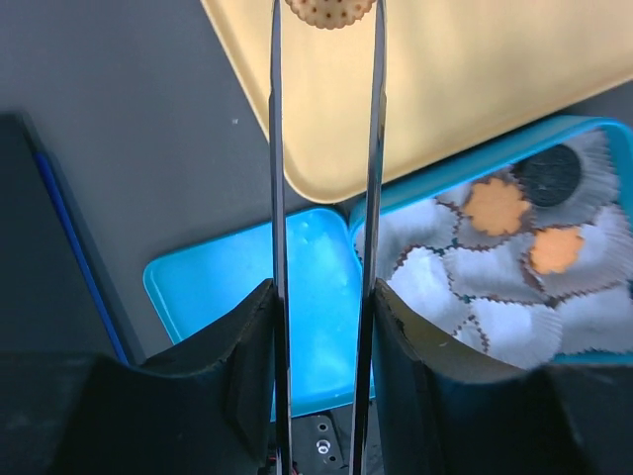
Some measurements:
* **nearer of the point at 213,421 and the point at 50,315:** point at 213,421
* **farther from lens, the point at 285,91 or the point at 123,284:** point at 123,284
* **camera-to-point at 100,233 distance (cm):** 34
* **direct distance the point at 36,153–the point at 285,91 (cm):** 20
